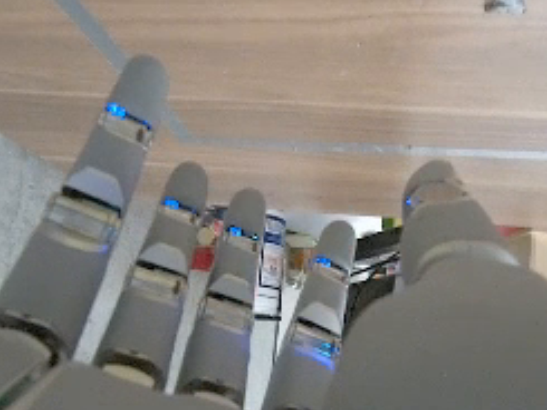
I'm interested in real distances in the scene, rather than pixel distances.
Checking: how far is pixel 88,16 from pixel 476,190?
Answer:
16.8 in
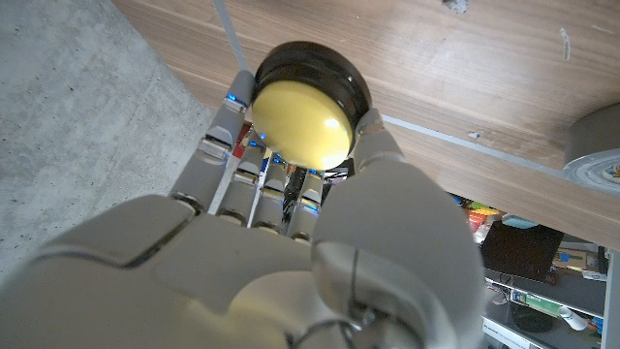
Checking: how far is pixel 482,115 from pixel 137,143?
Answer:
26.8 in
